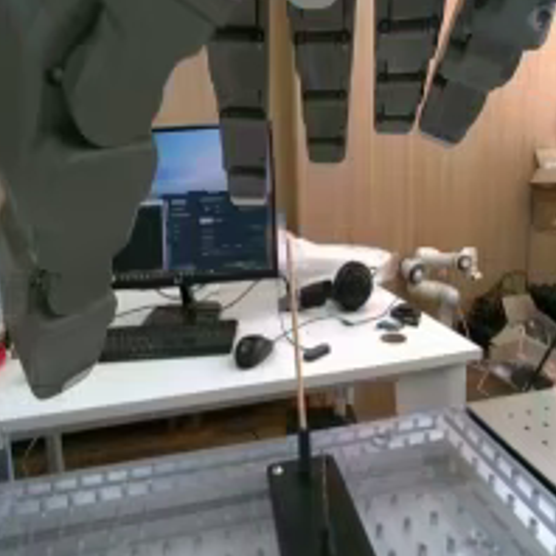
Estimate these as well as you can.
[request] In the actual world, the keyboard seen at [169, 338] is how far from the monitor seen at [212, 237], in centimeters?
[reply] 24.4 centimeters
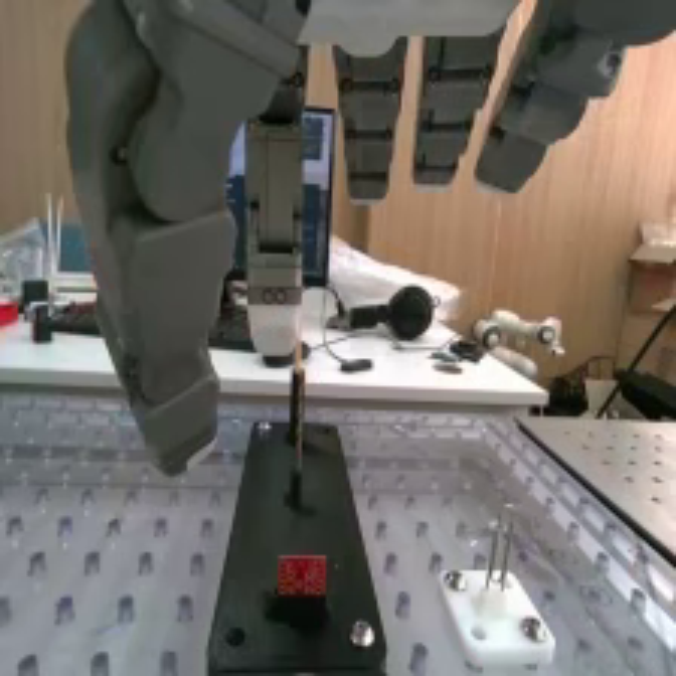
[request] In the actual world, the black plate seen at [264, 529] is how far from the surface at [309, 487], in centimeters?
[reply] 4.5 centimeters
